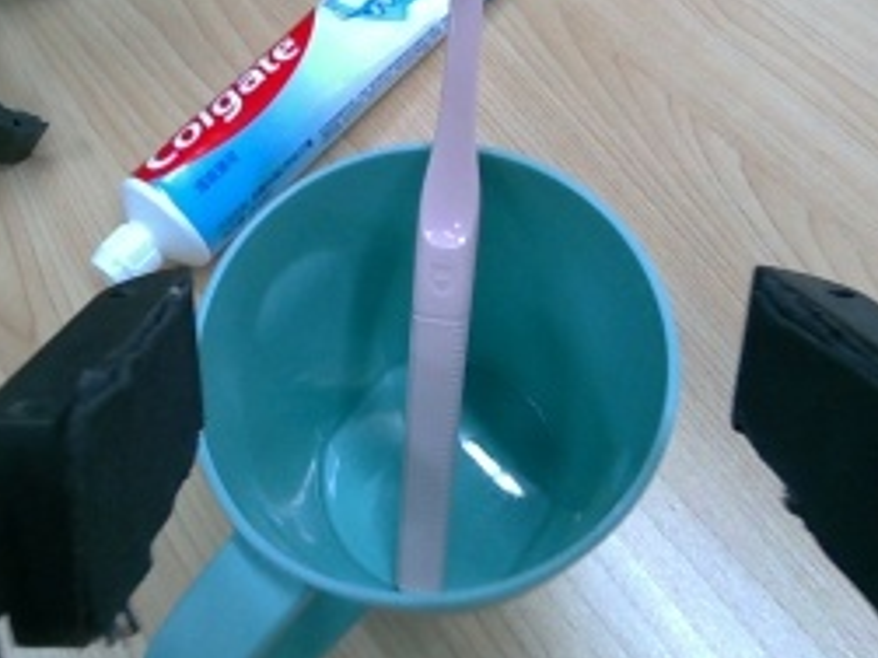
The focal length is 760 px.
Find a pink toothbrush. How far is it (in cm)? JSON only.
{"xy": [435, 425], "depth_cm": 17.2}
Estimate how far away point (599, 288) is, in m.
0.158
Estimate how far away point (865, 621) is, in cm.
19.7
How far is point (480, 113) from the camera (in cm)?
28.7
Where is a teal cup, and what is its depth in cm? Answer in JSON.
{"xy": [306, 309], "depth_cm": 18.0}
